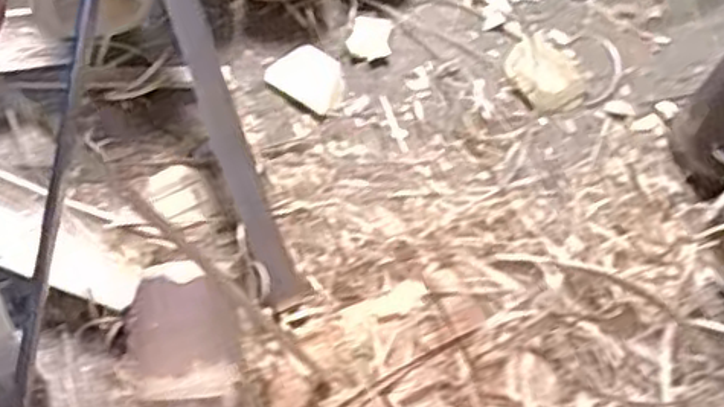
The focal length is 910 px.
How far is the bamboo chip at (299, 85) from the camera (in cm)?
71.1
